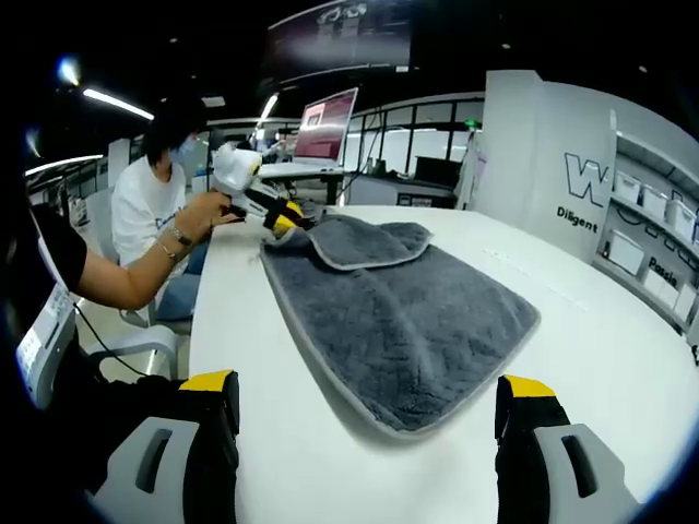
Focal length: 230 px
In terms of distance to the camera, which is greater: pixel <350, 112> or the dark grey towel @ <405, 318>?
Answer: pixel <350, 112>
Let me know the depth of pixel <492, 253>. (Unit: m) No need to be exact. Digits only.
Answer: 0.50
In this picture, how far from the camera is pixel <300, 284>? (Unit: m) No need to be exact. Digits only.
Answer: 0.27
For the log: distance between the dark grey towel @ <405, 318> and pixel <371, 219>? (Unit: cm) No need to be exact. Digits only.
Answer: 45
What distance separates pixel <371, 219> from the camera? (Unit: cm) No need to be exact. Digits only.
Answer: 63
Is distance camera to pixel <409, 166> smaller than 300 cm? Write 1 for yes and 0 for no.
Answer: 0
